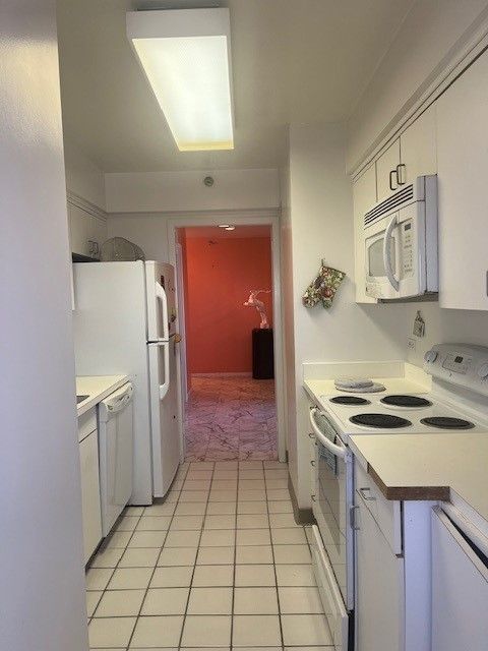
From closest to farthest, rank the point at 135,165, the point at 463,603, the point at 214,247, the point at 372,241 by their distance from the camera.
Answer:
the point at 463,603, the point at 372,241, the point at 135,165, the point at 214,247

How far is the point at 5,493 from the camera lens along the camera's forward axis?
0.86m

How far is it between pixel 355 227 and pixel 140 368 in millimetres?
1636

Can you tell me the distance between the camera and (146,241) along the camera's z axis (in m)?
3.64

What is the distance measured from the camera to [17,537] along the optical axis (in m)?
0.91

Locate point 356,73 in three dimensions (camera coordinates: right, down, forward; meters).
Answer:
(0.52, -1.17, 2.07)

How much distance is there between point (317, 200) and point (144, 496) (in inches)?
87.2

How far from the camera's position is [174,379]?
3467 mm

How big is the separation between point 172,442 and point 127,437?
607 millimetres

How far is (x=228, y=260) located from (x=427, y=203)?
6006 millimetres

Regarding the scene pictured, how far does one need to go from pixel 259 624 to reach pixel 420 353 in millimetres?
1541

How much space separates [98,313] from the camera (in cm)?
295

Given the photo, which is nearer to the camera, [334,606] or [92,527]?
[334,606]

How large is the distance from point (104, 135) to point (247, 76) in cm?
111

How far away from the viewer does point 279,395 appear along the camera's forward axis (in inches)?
146

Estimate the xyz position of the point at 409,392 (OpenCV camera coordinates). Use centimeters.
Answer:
(85, 34, 227)

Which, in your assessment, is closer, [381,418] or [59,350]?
[59,350]

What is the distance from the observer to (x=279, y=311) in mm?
3641

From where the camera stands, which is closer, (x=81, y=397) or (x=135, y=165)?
(x=81, y=397)

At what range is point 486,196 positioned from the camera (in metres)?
1.22

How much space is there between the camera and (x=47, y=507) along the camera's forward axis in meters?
1.07

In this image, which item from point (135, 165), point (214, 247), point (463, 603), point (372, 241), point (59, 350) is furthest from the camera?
point (214, 247)

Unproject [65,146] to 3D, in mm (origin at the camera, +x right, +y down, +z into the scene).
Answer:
(-1068, -1068, 2660)
